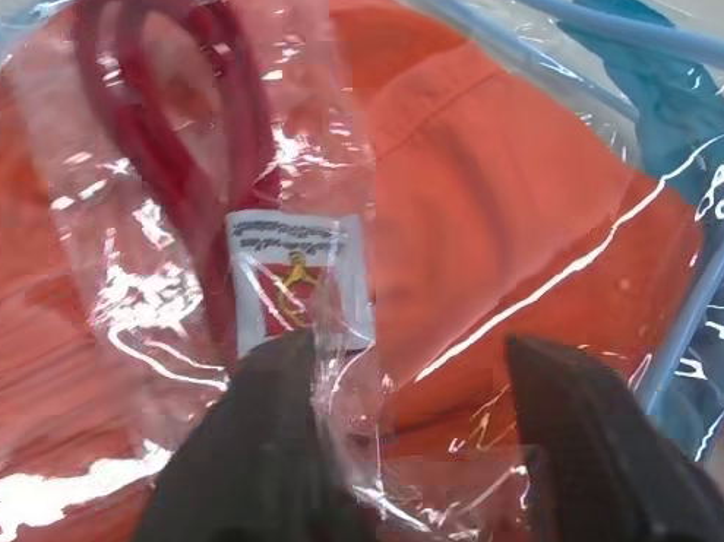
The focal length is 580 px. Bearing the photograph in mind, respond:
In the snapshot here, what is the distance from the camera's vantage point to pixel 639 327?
0.376ft

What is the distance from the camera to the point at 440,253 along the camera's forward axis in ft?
0.386

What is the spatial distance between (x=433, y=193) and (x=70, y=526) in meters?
0.091

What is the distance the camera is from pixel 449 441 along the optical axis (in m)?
0.104

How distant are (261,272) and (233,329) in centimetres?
1.2

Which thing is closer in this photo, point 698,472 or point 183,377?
point 698,472

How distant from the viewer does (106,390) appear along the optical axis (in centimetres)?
10.7

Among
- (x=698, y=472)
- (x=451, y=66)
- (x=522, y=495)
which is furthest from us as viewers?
(x=451, y=66)

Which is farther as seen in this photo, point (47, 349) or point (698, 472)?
point (47, 349)

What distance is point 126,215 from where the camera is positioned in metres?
0.120

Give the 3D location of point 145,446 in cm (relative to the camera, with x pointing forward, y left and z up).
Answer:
(10.4, 3.9, -3.2)

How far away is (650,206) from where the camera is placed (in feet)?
0.411

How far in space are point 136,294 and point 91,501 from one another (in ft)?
0.128

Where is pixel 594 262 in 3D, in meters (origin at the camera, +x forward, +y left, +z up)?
(0.121, -0.049, 0.002)

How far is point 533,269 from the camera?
0.118 m

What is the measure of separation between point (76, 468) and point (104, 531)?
12 mm

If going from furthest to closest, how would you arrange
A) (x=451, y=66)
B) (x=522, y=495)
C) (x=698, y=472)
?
(x=451, y=66) > (x=522, y=495) > (x=698, y=472)

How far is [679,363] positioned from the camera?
10.8 centimetres

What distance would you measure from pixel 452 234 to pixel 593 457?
0.198 feet

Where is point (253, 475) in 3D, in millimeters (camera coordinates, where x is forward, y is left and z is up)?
(63, 12, -23)

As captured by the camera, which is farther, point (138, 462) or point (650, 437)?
point (138, 462)

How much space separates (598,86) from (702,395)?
0.085m

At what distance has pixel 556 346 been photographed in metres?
0.091
